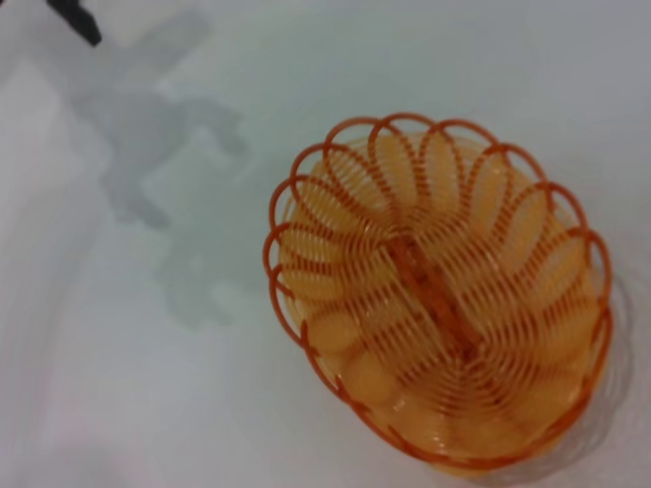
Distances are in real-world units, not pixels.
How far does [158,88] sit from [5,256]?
0.17 metres

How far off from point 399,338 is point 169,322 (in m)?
0.15

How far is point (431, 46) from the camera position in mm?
439

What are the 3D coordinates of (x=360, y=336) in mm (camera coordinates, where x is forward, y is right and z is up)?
(298, 14, -44)

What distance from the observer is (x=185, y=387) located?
33.9cm

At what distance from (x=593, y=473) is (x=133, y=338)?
0.25 meters

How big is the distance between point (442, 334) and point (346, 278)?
57mm

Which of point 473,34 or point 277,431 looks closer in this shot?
point 277,431

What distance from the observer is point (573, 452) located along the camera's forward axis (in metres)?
0.27

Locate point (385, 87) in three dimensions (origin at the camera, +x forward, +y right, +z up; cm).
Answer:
(42.8, 3.6, 11.0)

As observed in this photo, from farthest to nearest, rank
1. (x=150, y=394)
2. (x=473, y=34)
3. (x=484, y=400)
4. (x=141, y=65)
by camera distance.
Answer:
(x=141, y=65)
(x=473, y=34)
(x=150, y=394)
(x=484, y=400)

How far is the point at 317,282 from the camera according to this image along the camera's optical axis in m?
0.31

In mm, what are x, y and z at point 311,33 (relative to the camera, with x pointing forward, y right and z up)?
(480, -16, 165)

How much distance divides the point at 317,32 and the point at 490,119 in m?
0.17

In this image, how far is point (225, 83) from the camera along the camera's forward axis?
47.2cm

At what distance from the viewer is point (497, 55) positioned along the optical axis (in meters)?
0.42

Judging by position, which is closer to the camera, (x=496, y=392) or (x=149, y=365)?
(x=496, y=392)

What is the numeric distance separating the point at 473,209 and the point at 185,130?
9.32 inches

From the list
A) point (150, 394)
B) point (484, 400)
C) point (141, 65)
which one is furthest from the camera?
point (141, 65)

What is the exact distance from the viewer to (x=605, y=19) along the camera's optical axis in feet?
1.35

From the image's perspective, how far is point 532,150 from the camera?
36.9cm

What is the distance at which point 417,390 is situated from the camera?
0.28 metres

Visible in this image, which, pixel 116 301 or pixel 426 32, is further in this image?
pixel 426 32
